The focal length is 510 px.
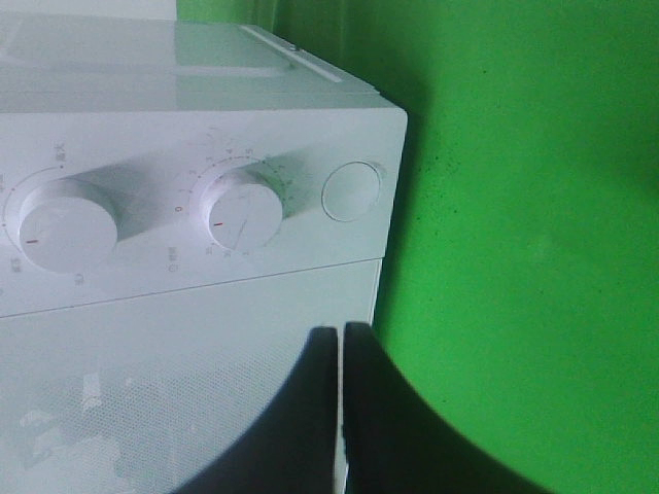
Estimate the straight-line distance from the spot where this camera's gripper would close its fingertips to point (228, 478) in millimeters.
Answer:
61

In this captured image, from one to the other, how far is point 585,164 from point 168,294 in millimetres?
201

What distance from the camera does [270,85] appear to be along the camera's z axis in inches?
10.88

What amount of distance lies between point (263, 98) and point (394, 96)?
9.1cm

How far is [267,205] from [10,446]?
7.52 inches

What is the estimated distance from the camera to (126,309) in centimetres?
26.2

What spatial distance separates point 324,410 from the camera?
0.263 feet

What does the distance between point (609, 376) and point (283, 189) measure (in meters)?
0.161

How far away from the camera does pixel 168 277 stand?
0.260 metres

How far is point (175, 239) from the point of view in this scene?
0.251m

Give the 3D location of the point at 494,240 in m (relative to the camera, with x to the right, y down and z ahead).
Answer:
(0.077, 0.006, 0.240)

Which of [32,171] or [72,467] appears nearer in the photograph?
[32,171]

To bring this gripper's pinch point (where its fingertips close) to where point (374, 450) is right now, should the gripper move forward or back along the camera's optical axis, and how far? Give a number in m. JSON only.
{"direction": "back", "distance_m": 0.051}

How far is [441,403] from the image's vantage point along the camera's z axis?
28.1 centimetres

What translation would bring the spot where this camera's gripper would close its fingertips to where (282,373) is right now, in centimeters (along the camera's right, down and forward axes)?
(-3.0, 6.1, 20.6)

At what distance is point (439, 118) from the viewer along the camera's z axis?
0.275 metres

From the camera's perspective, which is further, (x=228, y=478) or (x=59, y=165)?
(x=59, y=165)

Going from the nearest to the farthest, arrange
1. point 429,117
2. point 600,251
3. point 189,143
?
point 600,251, point 189,143, point 429,117

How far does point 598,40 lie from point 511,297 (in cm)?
10.9

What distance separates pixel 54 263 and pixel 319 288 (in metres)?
0.139

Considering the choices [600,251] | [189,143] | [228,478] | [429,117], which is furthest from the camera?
[429,117]

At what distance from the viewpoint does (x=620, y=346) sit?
0.602 feet

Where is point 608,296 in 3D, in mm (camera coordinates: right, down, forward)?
(100, 25, 187)

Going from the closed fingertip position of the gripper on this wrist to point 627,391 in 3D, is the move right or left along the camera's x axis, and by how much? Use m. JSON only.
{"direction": "right", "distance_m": 0.104}

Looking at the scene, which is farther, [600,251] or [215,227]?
[215,227]

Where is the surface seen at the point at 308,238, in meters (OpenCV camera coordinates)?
(-0.012, 0.006, 0.279)

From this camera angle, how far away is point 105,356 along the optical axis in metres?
0.272
